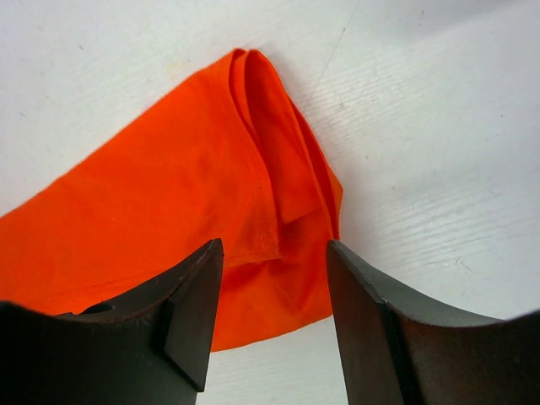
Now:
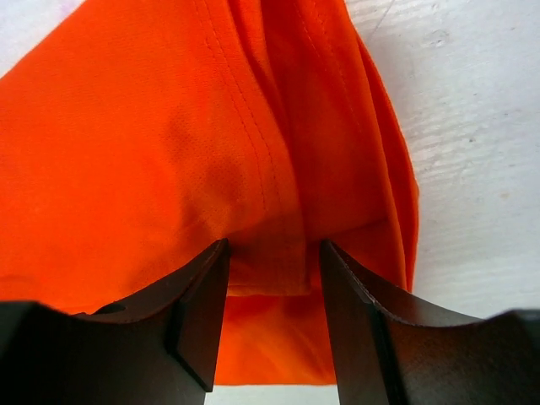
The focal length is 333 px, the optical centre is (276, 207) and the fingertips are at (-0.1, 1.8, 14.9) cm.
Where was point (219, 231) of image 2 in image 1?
[225, 219]
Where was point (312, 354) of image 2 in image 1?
[288, 304]
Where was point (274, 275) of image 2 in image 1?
[259, 245]
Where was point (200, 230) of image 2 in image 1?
[214, 219]
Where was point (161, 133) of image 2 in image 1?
[195, 164]
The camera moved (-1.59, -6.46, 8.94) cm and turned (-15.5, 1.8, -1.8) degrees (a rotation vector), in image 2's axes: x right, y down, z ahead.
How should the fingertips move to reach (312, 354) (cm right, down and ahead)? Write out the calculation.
Match in image 1: (288, 304)
Lens distortion: small
Corrected for the turn = (288, 304) rotated by (15.5, -1.8, 1.8) degrees = (276, 211)
Disparity in y = 211 - 354 = -143 px
Pixels from centre = 211 - 207 = 4 px
Depth = (focal length * move down - pixels from centre * move ahead) / disparity = (333 * (-6.46) - 4 * 8.94) / (-143) = (-2151.18 - 35.76) / (-143) = -2186.94 / (-143) = 15.3 cm
Right of the camera = (x - centre x) * depth / focal length = (312 - 276) * 15.3 / 333 = 1.7 cm
Down from the camera = (y - centre y) * depth / focal length = (354 - 207) * 15.3 / 333 = 6.8 cm
From the fingertips = (right, down, depth) - fingertips = (1.7, 6.8, 15.3) - (-0.1, 1.8, 14.9) = (1.8, 5.0, 0.4) cm
Between the fingers? no
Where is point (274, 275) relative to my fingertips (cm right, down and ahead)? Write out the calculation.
Match in image 1: (259, 245)
Lens distortion: small
Corrected for the turn = (259, 245) rotated by (15.5, -1.8, 1.8) degrees = (249, 154)
Disparity in y = 154 - 275 = -121 px
Pixels from centre = 154 - 207 = -53 px
Depth = (focal length * move down - pixels from centre * move ahead) / disparity = (333 * (-6.46) - (-53) * 8.94) / (-121) = (-2151.18 - (-473.82)) / (-121) = -1677.36 / (-121) = 13.9 cm
Right of the camera = (x - centre x) * depth / focal length = (274 - 276) * 13.9 / 333 = -0.1 cm
Down from the camera = (y - centre y) * depth / focal length = (275 - 207) * 13.9 / 333 = 2.8 cm
From the fingertips = (right, down, depth) - fingertips = (-0.1, 2.8, 13.9) - (-0.1, 1.8, 14.9) = (0.0, 1.0, -1.0) cm
Between the fingers? yes
